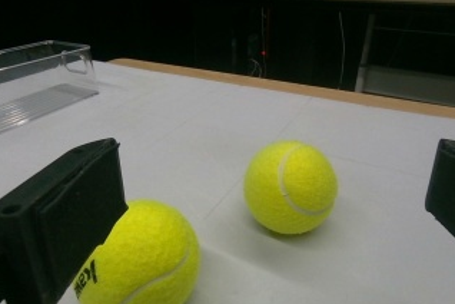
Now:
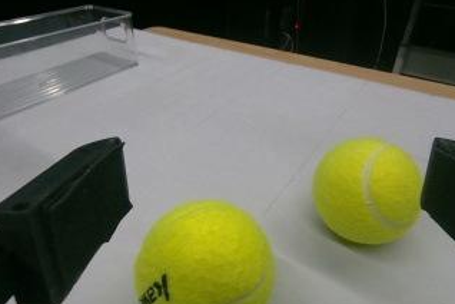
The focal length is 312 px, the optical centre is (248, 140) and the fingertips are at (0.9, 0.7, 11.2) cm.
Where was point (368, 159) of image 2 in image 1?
[283, 157]
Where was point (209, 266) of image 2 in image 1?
[131, 249]
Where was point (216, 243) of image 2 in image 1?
[139, 230]
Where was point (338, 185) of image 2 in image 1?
[259, 182]
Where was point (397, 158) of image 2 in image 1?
[307, 155]
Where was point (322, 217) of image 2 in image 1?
[252, 213]
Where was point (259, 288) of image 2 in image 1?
[179, 269]
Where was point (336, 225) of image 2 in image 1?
[262, 218]
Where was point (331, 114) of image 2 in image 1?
[276, 127]
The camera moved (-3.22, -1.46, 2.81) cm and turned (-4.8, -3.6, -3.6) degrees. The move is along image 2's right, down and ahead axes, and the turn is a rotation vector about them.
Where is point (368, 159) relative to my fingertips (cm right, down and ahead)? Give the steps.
In image 1: (283, 157)
Lens distortion: small
With the camera's turn undone = (283, 157) rotated by (4.8, 3.6, 3.6) degrees = (303, 134)
Shift in x = 303 − 368 = -65 px
Pixels from centre = 303 − 248 = 55 px
Depth = (focal length × move right − pixels from centre × move ahead) / shift = (312 × (-3.22) − 55 × 2.81) / (-65) = (-1004.64 − 154.55) / (-65) = -1159.19 / (-65) = 17.8 cm
Right of the camera = (x − centre x) × depth / focal length = (368 − 248) × 17.8 / 312 = 6.8 cm
Down from the camera = (y − centre y) × depth / focal length = (159 − 140) × 17.8 / 312 = 1.1 cm
Offset = (right, down, depth) − fingertips = (6.8, 1.1, 17.8) − (0.9, 0.7, 11.2) = (5.9, 0.4, 6.6) cm
If I closed now, would that point be between the fingertips? no
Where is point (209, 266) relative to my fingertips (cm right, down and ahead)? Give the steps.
In image 1: (131, 249)
Lens distortion: small
With the camera's turn undone = (131, 249) rotated by (4.8, 3.6, 3.6) degrees = (150, 212)
Shift in x = 150 − 209 = -59 px
Pixels from centre = 150 − 248 = -98 px
Depth = (focal length × move right − pixels from centre × move ahead) / shift = (312 × (-3.22) − (-98) × 2.81) / (-59) = (-1004.64 − (-275.38)) / (-59) = -729.26 / (-59) = 12.4 cm
Right of the camera = (x − centre x) × depth / focal length = (209 − 248) × 12.4 / 312 = -1.6 cm
Down from the camera = (y − centre y) × depth / focal length = (266 − 140) × 12.4 / 312 = 5.0 cm
Offset = (right, down, depth) − fingertips = (-1.6, 5.0, 12.4) − (0.9, 0.7, 11.2) = (-2.5, 4.3, 1.2) cm
If I closed now, would that point be between the fingertips? no
